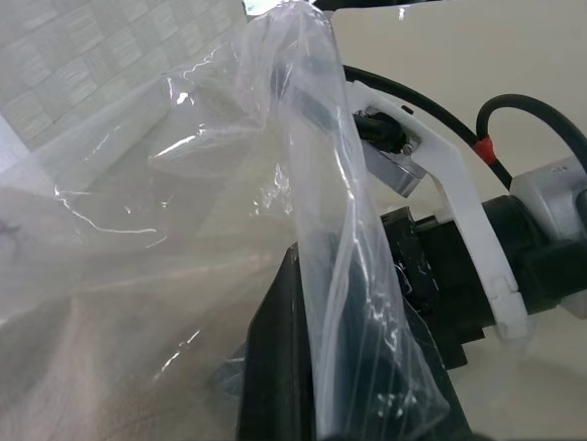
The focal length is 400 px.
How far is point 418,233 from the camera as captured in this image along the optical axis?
130 millimetres

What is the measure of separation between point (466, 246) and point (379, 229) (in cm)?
5.9

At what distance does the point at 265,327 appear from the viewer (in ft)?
0.22

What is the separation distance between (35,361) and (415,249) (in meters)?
0.15

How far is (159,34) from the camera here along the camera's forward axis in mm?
285

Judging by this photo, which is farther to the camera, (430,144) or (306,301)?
(430,144)

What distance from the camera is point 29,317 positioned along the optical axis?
6.83 inches

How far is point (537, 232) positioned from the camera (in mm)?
124

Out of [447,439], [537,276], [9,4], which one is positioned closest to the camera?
[447,439]

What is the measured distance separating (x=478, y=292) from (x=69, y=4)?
26.7 centimetres

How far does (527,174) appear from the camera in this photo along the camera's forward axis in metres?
0.14

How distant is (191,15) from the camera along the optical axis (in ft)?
1.00

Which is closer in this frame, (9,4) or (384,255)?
(384,255)

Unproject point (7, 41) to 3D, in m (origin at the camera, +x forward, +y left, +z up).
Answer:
(0.221, 0.160, 0.100)

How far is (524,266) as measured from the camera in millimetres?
116

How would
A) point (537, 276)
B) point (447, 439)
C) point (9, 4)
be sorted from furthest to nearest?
point (9, 4) > point (537, 276) > point (447, 439)

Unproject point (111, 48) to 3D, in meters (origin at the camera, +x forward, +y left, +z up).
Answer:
(0.260, 0.119, 0.113)

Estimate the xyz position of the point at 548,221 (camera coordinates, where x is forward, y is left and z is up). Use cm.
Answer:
(12.2, -7.8, 0.0)

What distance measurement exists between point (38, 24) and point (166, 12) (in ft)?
0.30

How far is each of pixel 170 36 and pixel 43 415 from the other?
0.838ft

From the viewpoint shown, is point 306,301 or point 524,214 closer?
point 306,301

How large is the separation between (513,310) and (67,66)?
268 millimetres

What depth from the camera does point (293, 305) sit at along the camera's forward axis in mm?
68
